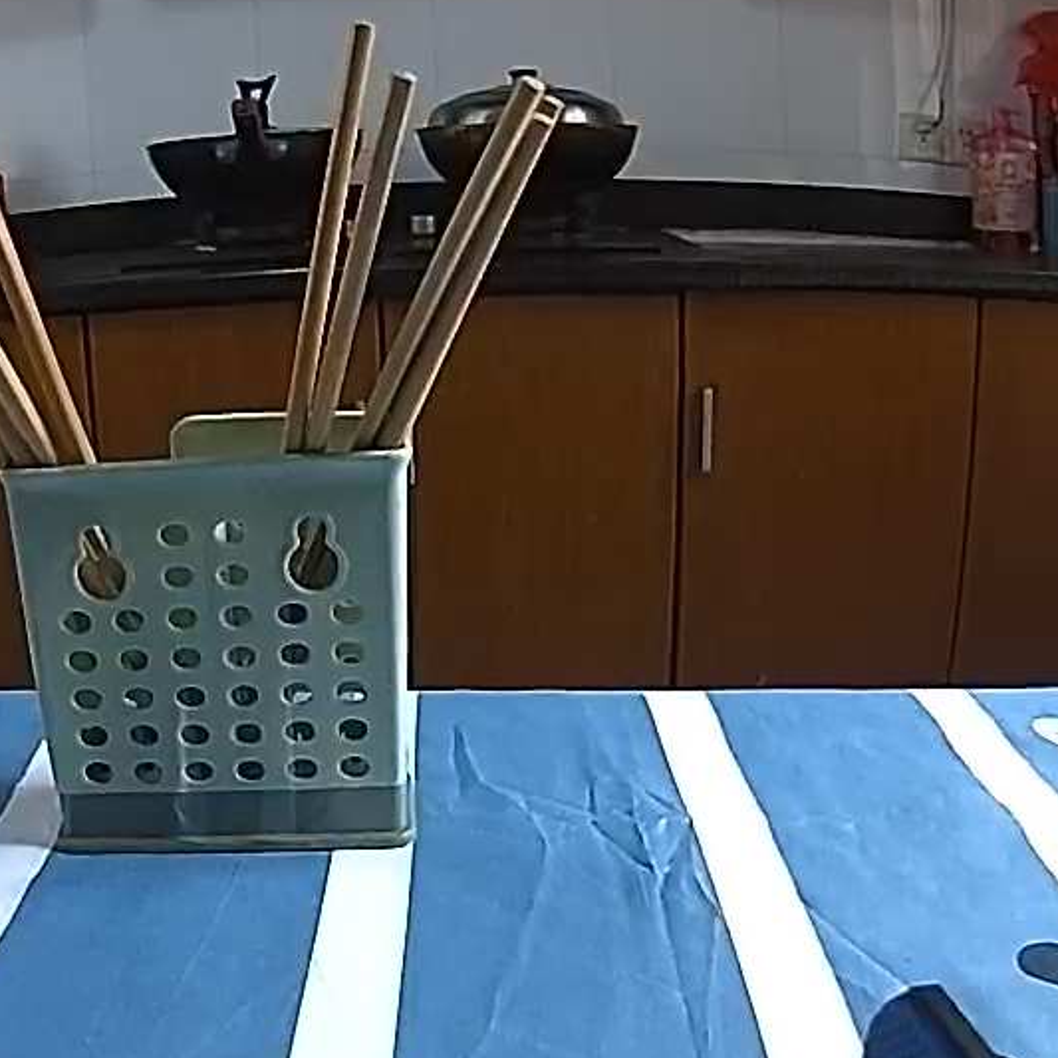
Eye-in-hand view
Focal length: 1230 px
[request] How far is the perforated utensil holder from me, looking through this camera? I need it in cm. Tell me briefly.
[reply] 39.3 cm or so.
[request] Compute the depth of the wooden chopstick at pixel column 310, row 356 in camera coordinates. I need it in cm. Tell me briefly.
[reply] Around 35.4 cm.
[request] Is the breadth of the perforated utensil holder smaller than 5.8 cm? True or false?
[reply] False.
